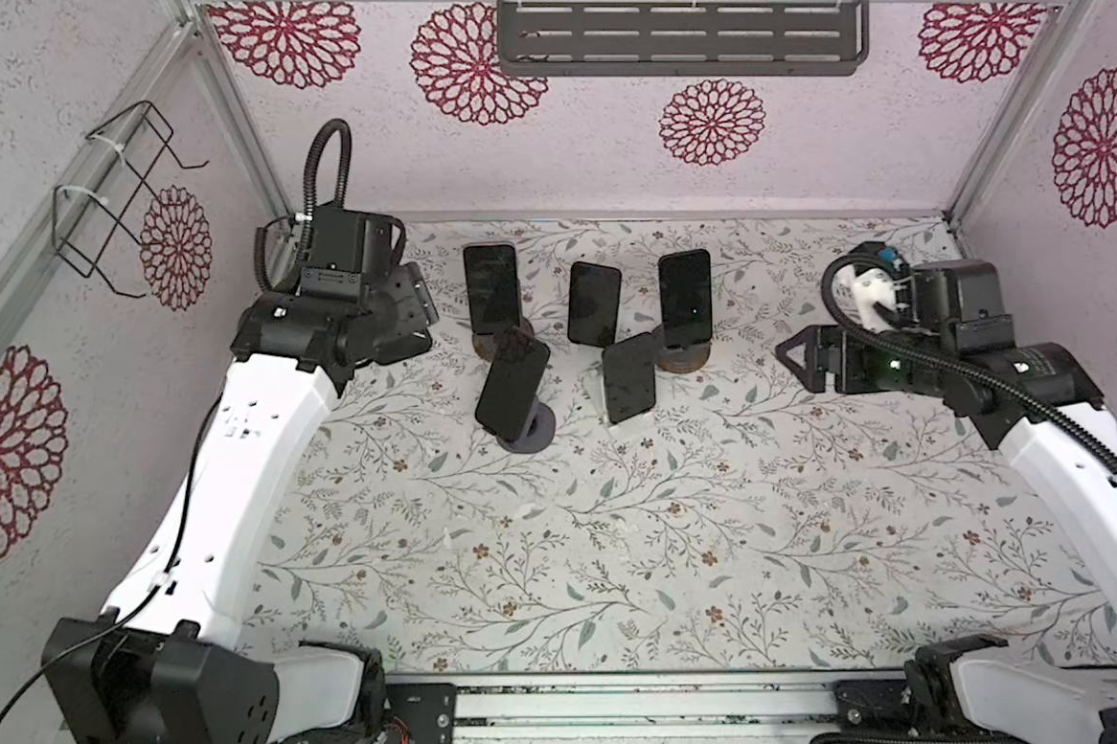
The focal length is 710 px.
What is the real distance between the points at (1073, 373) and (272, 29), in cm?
103.0
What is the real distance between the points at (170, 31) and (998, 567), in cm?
125.7
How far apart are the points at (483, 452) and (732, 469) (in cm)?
33.3
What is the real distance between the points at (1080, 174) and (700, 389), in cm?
60.7
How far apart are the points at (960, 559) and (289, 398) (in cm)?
80.4
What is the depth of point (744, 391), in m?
1.02
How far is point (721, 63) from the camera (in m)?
0.95
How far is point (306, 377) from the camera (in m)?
0.49
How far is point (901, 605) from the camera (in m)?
0.83
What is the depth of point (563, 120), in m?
1.14
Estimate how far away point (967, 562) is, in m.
0.87
